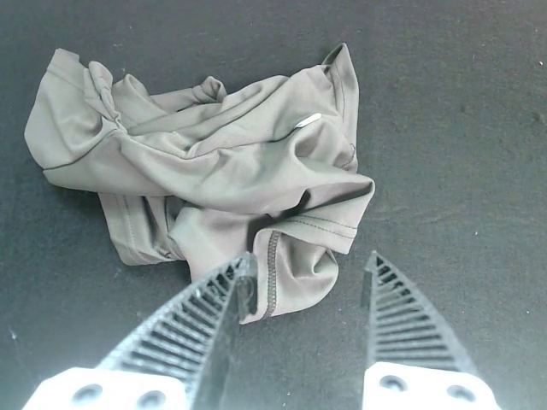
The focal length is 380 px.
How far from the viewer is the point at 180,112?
283 millimetres

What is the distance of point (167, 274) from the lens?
26.5 cm

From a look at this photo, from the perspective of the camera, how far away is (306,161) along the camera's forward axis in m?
0.25

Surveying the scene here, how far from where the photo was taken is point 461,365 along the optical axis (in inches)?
3.34

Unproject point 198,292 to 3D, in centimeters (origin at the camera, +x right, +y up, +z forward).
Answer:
(-2.4, -2.4, 10.8)

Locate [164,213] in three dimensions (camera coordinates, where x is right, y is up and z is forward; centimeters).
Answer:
(-8.0, -0.5, 25.9)

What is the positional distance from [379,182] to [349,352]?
0.410 feet

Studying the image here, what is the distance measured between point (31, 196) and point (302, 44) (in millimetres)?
236

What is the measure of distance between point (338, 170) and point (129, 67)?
0.609 feet

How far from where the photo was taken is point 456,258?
28.3 centimetres

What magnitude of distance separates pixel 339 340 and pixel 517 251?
150 millimetres

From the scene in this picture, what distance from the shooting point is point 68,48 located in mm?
303

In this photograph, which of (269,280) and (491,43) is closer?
(269,280)

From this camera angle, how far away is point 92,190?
0.25m

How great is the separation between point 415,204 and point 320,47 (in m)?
0.15

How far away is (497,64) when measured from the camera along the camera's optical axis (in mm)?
330

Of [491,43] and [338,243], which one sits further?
[491,43]

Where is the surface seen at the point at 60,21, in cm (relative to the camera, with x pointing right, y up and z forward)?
(-17.9, 14.7, 30.9)

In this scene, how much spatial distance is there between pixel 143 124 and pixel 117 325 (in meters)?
0.14

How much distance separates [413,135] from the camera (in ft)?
1.01
